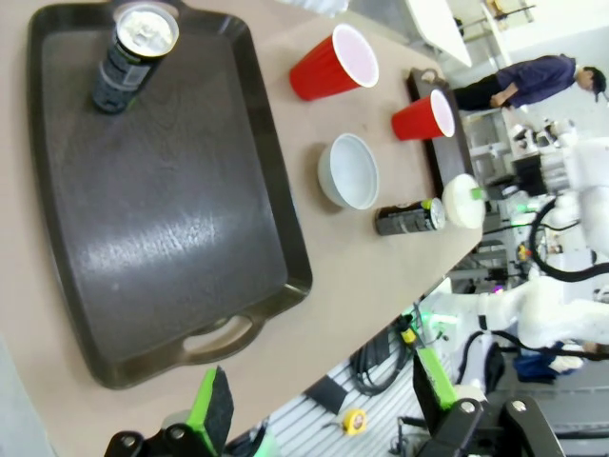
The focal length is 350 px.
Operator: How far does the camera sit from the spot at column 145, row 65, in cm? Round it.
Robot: Depth: 22 centimetres.
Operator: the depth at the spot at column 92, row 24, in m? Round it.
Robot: Somewhere near 0.27 metres.
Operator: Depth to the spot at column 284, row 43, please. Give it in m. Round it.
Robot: Estimated at 0.49 metres.
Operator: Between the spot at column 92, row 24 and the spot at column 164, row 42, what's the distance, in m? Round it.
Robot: They're about 0.15 metres apart.
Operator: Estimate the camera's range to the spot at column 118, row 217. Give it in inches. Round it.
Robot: About 12 inches from the camera.
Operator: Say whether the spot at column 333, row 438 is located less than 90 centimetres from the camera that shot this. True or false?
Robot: true
